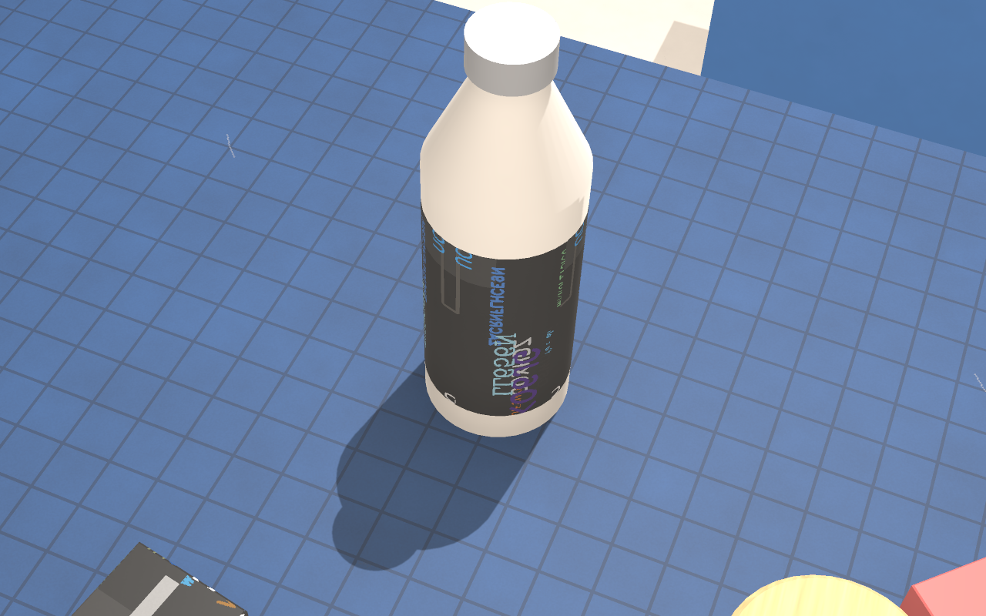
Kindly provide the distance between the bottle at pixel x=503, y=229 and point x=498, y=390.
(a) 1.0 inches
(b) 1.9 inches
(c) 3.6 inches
(c)

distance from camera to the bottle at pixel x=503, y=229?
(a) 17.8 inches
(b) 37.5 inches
(a)

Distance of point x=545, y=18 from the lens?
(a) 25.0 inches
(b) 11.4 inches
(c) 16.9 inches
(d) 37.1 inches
(c)

